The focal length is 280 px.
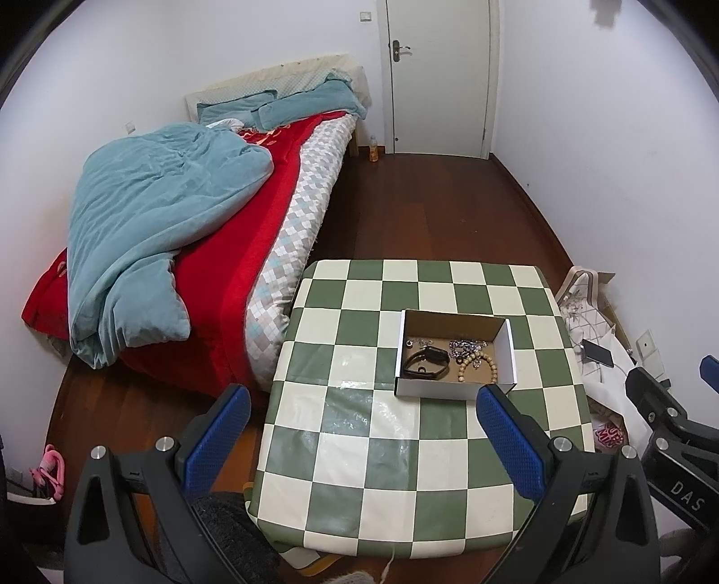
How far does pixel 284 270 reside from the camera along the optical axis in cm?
62.6

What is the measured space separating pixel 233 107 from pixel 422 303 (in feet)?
7.496

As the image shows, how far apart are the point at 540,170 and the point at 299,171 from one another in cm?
142.2

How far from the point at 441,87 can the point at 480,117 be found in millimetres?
417

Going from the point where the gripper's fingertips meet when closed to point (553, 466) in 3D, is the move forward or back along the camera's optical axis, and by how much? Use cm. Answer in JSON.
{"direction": "back", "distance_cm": 7.4}

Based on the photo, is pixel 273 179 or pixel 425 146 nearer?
pixel 273 179

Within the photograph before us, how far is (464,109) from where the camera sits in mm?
1740

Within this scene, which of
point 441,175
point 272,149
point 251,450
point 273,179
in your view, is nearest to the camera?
point 251,450

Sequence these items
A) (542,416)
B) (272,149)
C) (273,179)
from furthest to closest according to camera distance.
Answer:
1. (272,149)
2. (273,179)
3. (542,416)

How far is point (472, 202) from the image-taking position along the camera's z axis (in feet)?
5.236

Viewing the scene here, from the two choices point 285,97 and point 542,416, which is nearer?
point 542,416

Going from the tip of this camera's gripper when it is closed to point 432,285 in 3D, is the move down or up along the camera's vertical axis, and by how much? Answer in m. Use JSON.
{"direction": "up", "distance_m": 0.074}

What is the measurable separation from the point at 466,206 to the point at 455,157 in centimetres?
88.0

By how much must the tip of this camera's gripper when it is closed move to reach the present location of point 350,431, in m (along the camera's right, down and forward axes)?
(-0.017, 0.160, 0.260)

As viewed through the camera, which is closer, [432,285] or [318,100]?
[432,285]

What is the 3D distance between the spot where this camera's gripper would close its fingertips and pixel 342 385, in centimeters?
32.7

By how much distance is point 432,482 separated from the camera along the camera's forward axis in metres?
0.329

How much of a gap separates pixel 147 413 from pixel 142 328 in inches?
28.58

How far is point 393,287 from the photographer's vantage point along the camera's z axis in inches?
22.37

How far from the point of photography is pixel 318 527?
0.293 m

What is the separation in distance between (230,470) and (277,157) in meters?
1.209

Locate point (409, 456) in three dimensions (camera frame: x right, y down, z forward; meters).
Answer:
(0.070, 0.223, 0.360)

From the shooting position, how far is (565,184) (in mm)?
1056

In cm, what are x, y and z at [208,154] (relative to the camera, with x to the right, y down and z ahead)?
(-54.0, -53.1, 75.8)

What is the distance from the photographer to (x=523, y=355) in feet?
1.458

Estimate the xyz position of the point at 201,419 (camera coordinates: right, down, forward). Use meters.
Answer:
(-0.057, 0.041, 0.080)

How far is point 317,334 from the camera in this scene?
0.508 metres
